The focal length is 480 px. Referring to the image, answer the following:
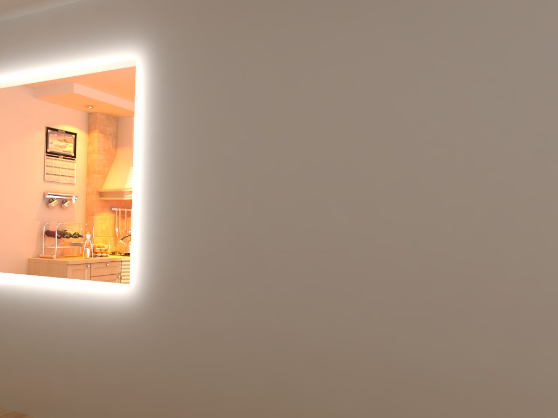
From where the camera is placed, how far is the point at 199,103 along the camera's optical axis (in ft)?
8.77

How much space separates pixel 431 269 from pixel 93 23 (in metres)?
2.52

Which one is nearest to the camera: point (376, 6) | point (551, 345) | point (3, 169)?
point (551, 345)

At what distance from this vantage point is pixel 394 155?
7.19ft

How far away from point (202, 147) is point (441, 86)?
127 cm

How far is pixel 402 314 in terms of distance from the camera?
215cm

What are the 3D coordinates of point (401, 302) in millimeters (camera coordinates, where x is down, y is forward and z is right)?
(418, 2151, 545)

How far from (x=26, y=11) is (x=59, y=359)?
2333 millimetres

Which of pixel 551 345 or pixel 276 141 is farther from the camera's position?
pixel 276 141

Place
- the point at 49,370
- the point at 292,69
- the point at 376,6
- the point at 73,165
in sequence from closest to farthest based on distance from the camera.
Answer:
the point at 376,6, the point at 292,69, the point at 49,370, the point at 73,165

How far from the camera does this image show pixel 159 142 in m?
2.79

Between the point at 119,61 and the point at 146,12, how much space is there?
0.33 meters

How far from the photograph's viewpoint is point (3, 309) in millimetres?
3321

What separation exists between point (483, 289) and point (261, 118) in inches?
52.3

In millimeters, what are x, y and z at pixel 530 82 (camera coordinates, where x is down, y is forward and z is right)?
(-514, 1961, 1021)

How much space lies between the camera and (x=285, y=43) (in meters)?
2.46

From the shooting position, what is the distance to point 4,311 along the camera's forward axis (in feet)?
10.9

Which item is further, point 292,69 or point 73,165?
point 73,165

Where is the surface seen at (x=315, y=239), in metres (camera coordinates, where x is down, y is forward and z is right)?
(0.15, 2.34, 0.18)

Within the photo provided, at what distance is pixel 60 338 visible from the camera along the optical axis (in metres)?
3.07

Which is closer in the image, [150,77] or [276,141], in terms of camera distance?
[276,141]

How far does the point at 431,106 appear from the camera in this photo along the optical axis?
2.13 meters

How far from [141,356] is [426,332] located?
1.62 m
